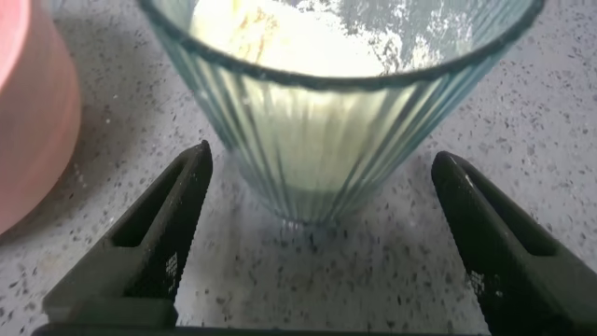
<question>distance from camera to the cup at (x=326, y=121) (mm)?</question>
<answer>roughly 55 mm</answer>
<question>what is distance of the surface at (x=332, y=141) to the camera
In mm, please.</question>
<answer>roughly 62 mm</answer>
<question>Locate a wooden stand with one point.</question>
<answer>I'd need a view that shows the wooden stand, and this one doesn't.</answer>
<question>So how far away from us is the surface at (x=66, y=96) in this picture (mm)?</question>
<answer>roughly 120 mm</answer>
